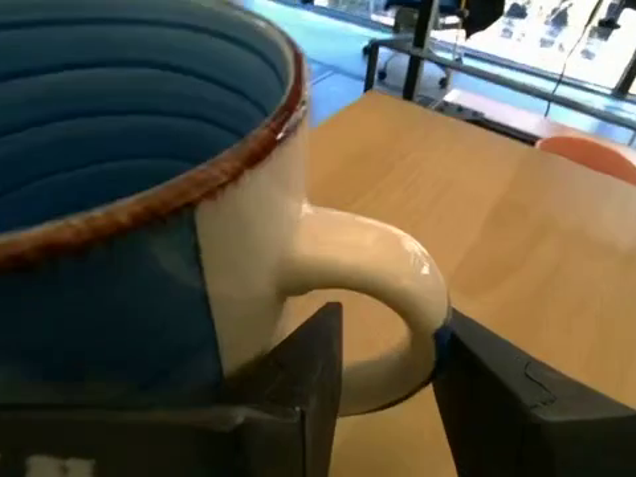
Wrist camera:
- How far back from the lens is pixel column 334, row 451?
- 4.9 inches
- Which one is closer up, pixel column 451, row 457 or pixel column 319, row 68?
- pixel column 451, row 457
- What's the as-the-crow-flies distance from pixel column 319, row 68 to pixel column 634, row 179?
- 101.2 inches
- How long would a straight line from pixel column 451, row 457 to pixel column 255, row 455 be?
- 4.3 inches
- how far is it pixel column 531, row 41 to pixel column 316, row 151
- 118.7 inches
